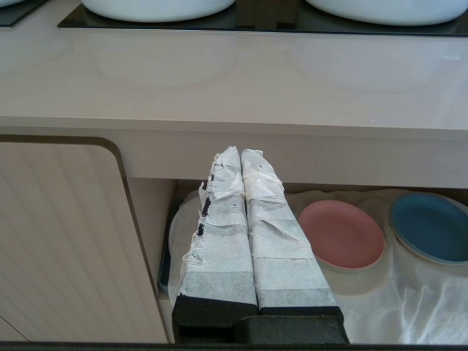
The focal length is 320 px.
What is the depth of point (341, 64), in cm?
45.7
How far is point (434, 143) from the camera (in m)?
0.373
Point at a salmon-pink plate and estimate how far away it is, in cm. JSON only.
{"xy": [341, 234], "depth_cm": 74.8}
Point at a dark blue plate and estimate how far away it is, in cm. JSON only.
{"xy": [435, 228], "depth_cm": 74.4}
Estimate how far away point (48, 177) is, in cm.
42.5
